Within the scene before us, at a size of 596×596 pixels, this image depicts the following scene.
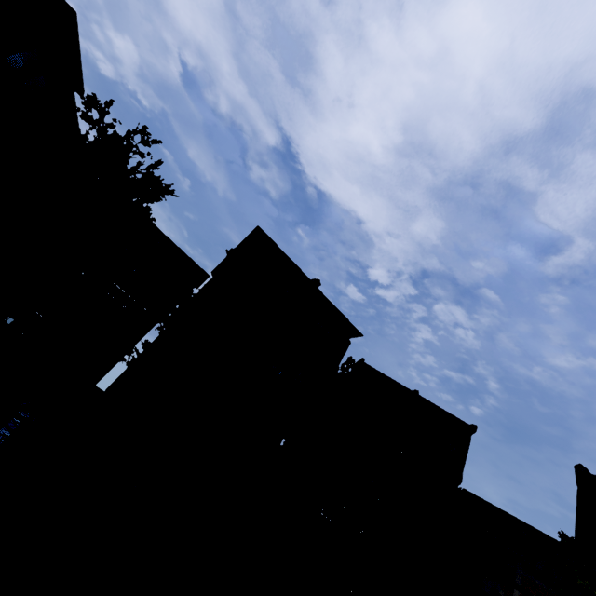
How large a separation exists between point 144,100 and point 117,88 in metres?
6.22

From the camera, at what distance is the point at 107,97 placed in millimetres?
75812

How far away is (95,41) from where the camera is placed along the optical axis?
238 ft

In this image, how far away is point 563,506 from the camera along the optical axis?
77.4 m

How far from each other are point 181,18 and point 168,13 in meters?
3.11

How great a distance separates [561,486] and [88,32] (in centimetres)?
16554

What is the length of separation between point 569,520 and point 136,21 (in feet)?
548

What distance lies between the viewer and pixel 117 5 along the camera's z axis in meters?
72.1

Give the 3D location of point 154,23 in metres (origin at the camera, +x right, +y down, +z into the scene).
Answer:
(-36.69, -69.94, 76.00)

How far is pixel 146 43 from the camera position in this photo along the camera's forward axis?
3012 inches

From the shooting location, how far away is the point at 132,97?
7800 cm

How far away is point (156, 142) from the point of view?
11.6m

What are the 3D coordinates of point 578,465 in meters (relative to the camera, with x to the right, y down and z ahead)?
(20.61, 12.27, 21.88)

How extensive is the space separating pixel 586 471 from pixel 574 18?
117746 mm

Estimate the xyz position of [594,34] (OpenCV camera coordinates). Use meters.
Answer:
(79.25, -70.29, 79.62)

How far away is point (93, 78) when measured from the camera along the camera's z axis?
7388 cm

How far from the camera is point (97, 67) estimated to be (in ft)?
242

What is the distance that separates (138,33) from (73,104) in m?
79.4
